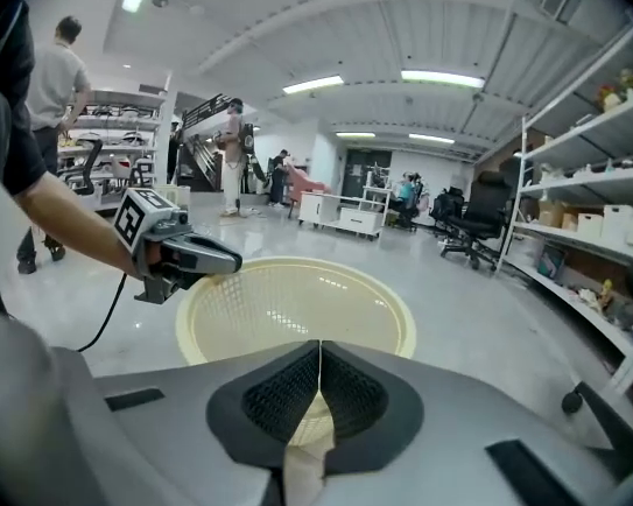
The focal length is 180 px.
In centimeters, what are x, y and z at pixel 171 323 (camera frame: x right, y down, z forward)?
(-45.5, 21.8, 43.8)

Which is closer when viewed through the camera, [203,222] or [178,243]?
[178,243]

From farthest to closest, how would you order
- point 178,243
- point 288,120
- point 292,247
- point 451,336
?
point 288,120
point 292,247
point 451,336
point 178,243

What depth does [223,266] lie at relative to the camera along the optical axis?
214 millimetres

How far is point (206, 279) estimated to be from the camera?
0.679 feet

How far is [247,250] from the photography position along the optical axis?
3.899 ft

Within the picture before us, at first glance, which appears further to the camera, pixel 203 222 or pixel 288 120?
pixel 288 120

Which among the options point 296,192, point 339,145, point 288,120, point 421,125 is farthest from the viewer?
point 339,145

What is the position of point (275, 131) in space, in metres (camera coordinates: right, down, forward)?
(-1.409, -4.125, 5.187)

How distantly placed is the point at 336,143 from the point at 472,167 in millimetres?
4898

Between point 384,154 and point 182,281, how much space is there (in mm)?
6726

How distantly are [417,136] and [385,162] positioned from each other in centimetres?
160.2

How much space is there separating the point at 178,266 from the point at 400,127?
6.109 meters

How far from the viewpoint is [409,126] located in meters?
4.088

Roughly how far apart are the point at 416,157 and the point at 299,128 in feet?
13.445

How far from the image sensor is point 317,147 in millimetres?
4953

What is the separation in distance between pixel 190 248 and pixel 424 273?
1.329 metres

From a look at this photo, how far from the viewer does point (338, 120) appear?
4760mm

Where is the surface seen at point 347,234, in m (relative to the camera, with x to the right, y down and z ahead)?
(0.387, -0.225, 2.121)

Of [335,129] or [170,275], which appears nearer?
[170,275]

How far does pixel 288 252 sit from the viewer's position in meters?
1.225

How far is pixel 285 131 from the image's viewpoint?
16.648 feet

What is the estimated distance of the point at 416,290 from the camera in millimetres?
838
